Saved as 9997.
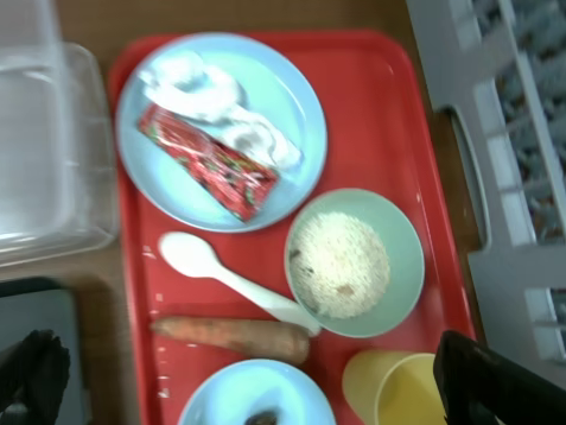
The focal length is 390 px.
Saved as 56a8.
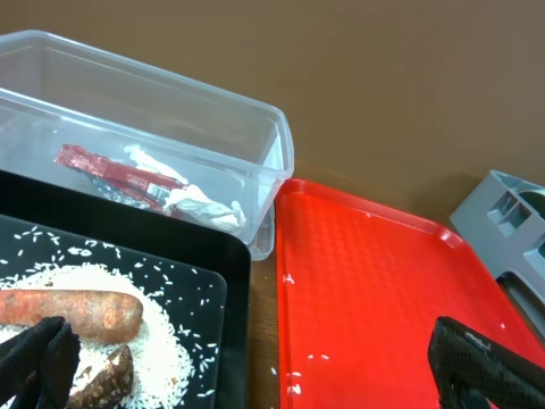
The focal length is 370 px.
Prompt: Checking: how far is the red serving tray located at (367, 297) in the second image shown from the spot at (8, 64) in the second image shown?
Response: 45.1 centimeters

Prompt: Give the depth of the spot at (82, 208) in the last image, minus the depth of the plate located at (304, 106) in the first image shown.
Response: -5.6 centimeters

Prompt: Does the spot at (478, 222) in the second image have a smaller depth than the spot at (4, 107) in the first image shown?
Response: no

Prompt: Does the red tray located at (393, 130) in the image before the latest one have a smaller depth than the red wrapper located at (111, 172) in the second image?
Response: no

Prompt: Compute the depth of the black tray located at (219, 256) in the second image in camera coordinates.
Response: 33.7 centimeters

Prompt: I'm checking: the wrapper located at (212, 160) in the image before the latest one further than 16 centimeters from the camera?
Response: yes

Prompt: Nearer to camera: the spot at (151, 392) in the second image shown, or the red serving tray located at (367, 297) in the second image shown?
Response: the spot at (151, 392) in the second image shown

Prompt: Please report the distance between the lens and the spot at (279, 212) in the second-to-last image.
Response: 34.0 centimeters

